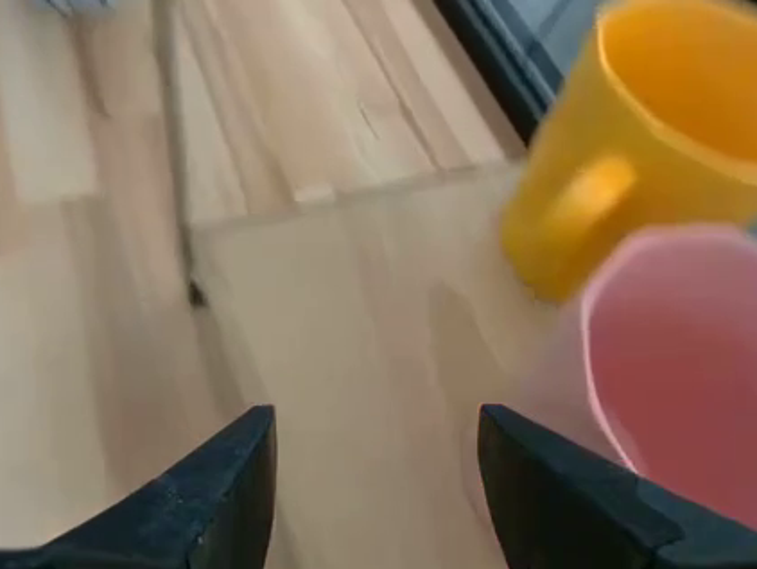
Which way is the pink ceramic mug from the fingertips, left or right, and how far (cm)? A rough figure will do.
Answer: 11 centimeters to the right
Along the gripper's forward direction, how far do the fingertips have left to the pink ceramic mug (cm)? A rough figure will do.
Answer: 7 centimeters
